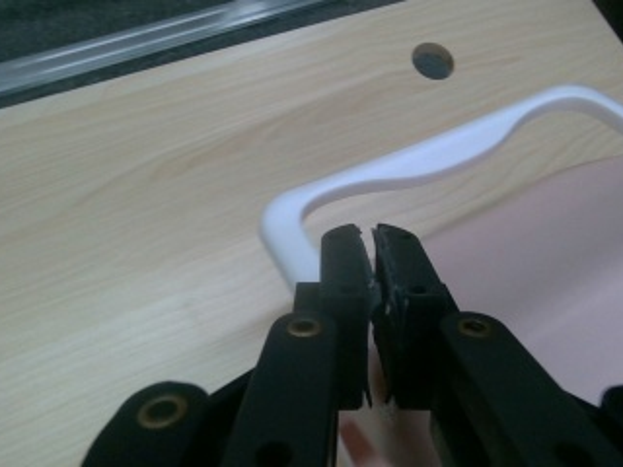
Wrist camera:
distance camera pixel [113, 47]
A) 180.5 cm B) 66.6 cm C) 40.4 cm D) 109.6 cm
D

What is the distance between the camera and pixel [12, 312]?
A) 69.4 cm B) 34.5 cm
B

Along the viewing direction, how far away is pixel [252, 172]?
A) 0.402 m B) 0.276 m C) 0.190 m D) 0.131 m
A

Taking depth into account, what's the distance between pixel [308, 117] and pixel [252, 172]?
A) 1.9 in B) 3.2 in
B

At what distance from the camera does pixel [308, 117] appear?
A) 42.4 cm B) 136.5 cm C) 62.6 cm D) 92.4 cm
A

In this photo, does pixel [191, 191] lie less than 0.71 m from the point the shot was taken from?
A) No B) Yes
B

